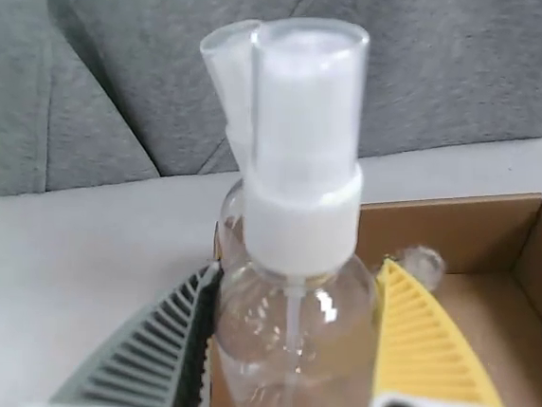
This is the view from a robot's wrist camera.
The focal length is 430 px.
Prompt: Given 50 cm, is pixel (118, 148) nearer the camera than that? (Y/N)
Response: Y

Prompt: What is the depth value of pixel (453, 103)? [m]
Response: 0.319 m

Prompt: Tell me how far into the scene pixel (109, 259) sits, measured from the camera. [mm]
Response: 268 mm

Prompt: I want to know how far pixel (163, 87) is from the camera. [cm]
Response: 27.8 cm

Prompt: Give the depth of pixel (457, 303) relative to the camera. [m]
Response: 0.229 m

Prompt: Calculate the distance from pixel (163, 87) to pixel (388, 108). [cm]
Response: 16.3 cm

